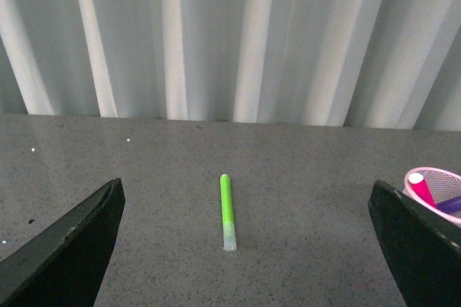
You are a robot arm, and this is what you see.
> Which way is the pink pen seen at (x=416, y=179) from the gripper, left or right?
Right, as far as I can tell.
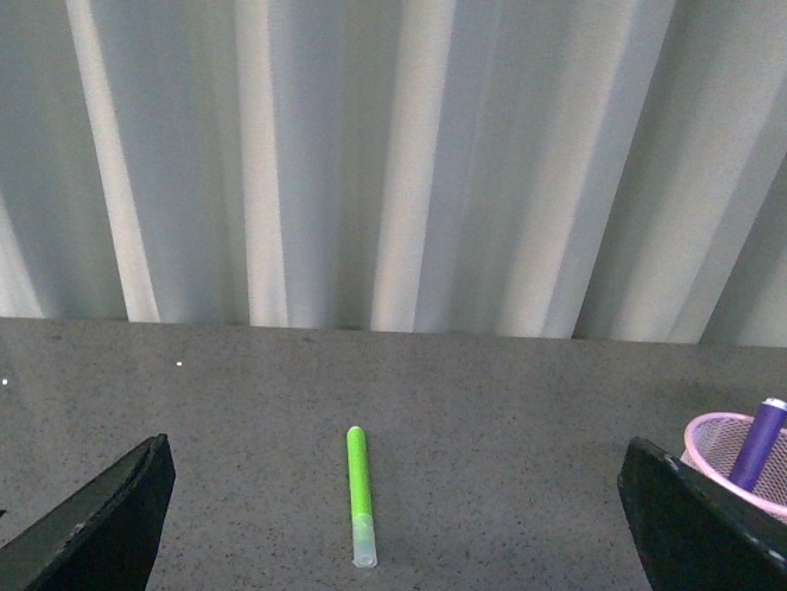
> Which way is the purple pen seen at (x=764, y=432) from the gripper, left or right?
Right, as far as I can tell.
